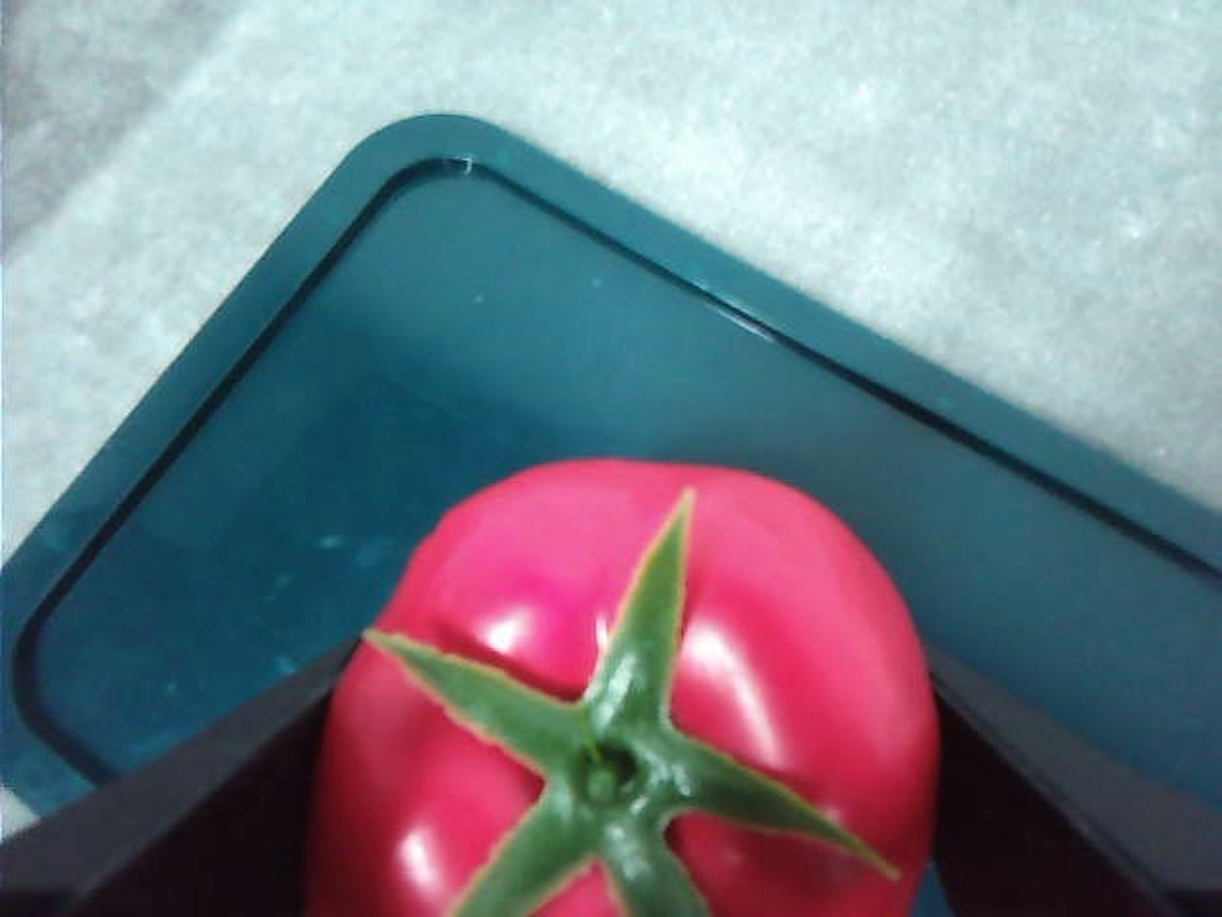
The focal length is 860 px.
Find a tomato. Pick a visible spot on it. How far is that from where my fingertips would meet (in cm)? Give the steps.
Where the fingertips would meet: pixel (633, 662), depth ≈ 12.3 cm
Tomato: pixel (764, 631), depth ≈ 9.0 cm
Forward = object depth − fingertip depth = 9.0 − 12.3 = -3.3 cm
Right of the fingertips ≈ 1.3 cm
Down from the fingertips ≈ -1.1 cm
Distance = √(forward² + right² + down²) = √((-3.3)² + 1.3² + (-1.1)²) = 3.7 cm
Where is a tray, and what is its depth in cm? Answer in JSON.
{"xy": [289, 478], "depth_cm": 17.6}
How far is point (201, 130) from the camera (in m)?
0.21
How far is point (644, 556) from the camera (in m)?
0.09
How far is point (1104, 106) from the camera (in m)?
0.19
